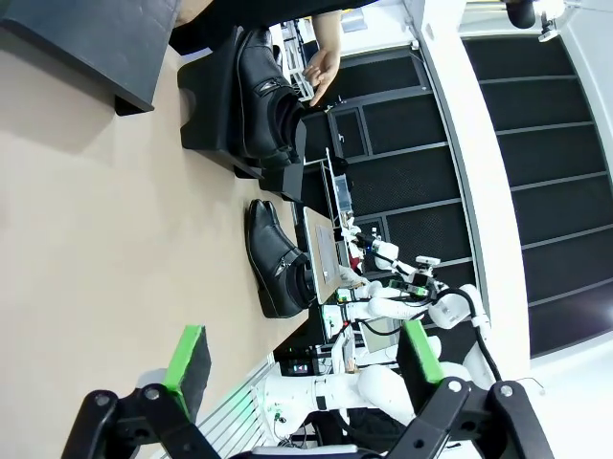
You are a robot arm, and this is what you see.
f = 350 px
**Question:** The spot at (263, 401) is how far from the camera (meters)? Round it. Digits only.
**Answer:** 0.93

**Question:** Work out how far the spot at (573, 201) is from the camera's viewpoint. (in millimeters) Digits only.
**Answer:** 3761

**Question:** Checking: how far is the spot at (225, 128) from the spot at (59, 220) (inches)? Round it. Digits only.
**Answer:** 13

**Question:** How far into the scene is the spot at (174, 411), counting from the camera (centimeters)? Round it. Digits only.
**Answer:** 10

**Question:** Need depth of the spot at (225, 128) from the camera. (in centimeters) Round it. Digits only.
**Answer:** 53

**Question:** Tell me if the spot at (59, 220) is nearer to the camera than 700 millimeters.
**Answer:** yep

